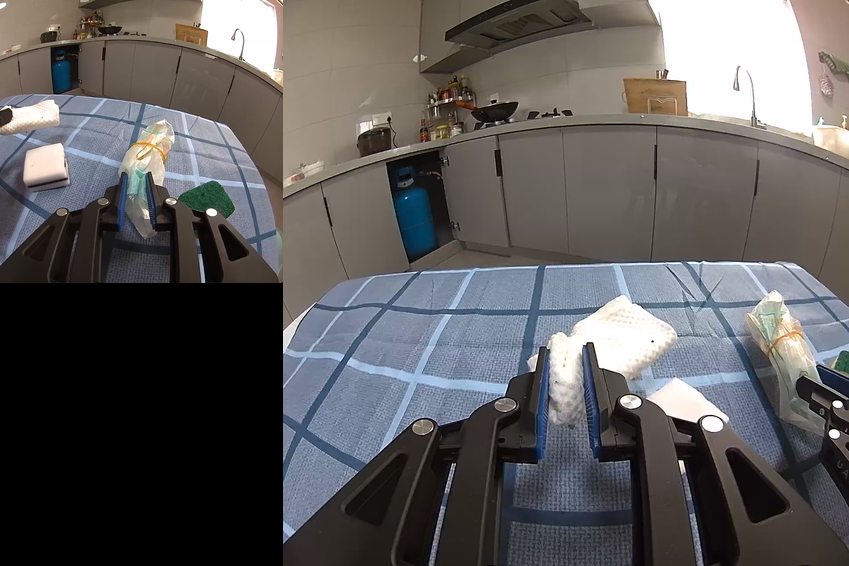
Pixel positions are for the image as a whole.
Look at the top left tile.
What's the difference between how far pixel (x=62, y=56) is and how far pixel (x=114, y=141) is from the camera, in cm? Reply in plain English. 103.4cm.
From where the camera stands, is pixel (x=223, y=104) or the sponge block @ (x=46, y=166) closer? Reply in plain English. The sponge block @ (x=46, y=166) is closer to the camera.
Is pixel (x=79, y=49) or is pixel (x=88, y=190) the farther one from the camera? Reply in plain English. Pixel (x=79, y=49) is more distant.
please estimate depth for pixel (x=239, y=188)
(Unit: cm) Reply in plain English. 17.3cm.
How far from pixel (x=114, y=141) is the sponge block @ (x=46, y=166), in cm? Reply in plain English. ~11.8cm
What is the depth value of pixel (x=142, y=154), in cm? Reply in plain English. Around 13.8cm.
